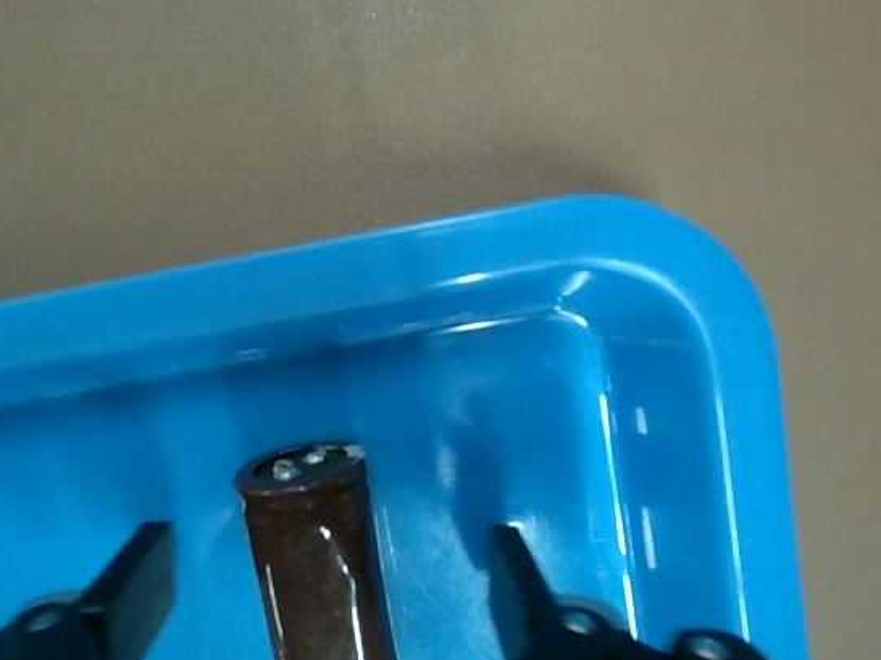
Determine whether the dark brown capacitor is within 20 millimeters of the end-effector fingertips.
=> Nope
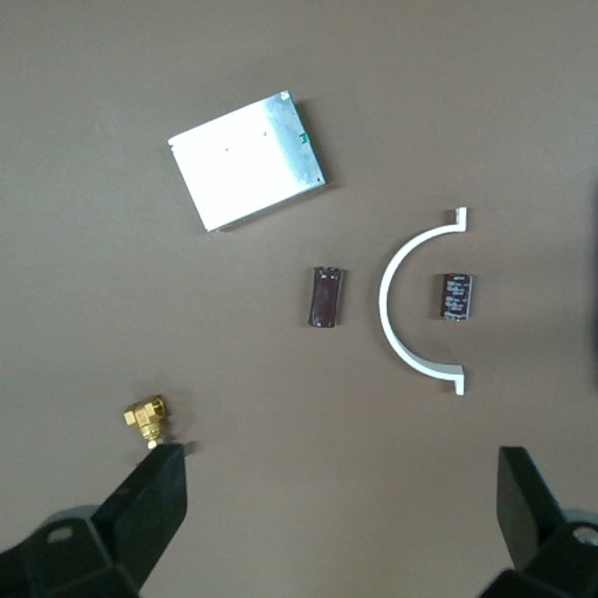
Determine whether the bracket near <386, 302> is within 920 millimeters of the end-effector fingertips.
=> Yep
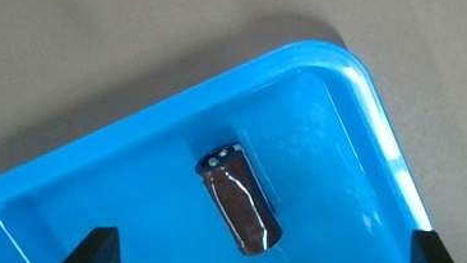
Determine whether the tray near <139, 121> is within 50 millimeters of the end-effector fingertips.
=> Nope
